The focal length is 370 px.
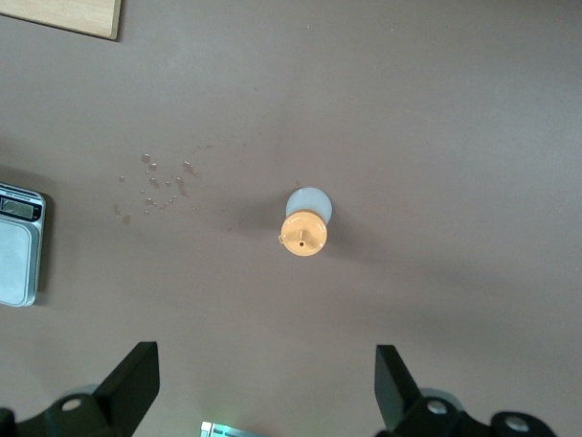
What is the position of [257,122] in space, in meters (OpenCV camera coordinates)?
(-0.050, -0.146, 0.562)

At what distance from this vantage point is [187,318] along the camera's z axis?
25.16 inches

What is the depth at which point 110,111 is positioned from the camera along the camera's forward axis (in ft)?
1.898

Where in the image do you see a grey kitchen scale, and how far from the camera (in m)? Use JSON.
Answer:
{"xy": [9, 255], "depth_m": 0.602}

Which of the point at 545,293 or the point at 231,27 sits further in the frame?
the point at 545,293

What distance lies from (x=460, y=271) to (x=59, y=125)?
68.0cm

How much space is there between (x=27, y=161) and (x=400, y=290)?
64.6 cm

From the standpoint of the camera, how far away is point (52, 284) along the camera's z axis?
64.8cm

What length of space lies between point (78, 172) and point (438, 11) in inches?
23.61

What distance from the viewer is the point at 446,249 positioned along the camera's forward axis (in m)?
0.576

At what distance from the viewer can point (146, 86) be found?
1.856ft

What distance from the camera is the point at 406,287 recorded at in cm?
59.4

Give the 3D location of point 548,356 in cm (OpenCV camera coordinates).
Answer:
(42.0, 22.6, 59.7)

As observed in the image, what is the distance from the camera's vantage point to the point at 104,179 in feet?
1.974

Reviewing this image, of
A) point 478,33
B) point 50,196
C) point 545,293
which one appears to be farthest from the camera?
point 50,196

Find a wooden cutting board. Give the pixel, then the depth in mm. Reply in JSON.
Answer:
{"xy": [61, 5], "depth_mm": 537}

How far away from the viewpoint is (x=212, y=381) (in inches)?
25.98

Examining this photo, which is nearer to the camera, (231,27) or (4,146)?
(231,27)

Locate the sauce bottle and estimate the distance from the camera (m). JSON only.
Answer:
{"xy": [305, 224], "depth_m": 0.424}

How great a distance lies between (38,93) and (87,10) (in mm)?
154
